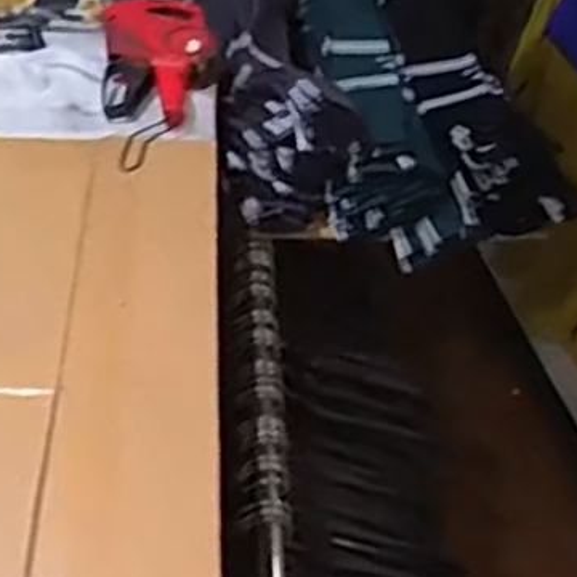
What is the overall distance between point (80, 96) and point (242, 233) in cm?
23.4

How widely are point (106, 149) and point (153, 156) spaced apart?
51mm

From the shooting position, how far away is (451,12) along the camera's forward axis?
4.372ft

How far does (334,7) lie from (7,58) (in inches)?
16.45

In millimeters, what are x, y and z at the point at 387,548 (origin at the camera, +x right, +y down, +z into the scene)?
(100, 262, 1041)

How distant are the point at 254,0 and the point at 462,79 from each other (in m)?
0.28

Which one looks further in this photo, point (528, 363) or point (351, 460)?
point (528, 363)

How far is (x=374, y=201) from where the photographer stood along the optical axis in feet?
3.80

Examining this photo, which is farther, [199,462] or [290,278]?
[290,278]

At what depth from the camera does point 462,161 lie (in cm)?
112.8

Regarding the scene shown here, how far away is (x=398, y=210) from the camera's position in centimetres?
119.4

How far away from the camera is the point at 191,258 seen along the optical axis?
3.011ft

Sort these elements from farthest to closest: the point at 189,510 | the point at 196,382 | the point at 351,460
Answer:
the point at 351,460
the point at 196,382
the point at 189,510

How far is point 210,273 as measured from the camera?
90.8cm

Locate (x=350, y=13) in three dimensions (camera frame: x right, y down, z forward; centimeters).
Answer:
(7.9, -35.6, 128.9)

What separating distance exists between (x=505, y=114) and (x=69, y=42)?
532 mm

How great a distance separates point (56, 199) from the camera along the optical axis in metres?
0.98

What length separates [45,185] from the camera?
996 millimetres

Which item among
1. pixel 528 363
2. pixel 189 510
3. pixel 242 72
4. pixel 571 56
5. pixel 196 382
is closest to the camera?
pixel 189 510

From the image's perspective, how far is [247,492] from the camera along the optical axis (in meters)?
0.91

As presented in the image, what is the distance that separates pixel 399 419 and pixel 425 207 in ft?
0.81

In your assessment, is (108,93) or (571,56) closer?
(108,93)

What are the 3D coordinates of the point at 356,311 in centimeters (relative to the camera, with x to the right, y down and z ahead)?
(7.9, 2.7, 118.1)
